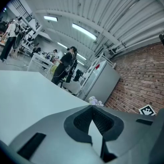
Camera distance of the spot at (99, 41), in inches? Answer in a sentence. From the viewpoint of this photo, the spot at (99, 41) is 77.3 inches away.
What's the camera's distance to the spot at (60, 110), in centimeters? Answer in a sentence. The camera sees the spot at (60, 110) at a depth of 27.5 centimeters.
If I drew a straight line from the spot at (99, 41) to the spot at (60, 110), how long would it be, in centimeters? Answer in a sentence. Taking depth into account, the spot at (99, 41) and the spot at (60, 110) are 293.2 centimeters apart.
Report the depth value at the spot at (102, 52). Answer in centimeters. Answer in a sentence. From the viewpoint of this photo, the spot at (102, 52) is 225.9 centimeters away.
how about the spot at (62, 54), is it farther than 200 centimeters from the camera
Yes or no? Yes
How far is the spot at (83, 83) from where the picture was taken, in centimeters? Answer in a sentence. The spot at (83, 83) appears at a camera distance of 149.3 centimeters.
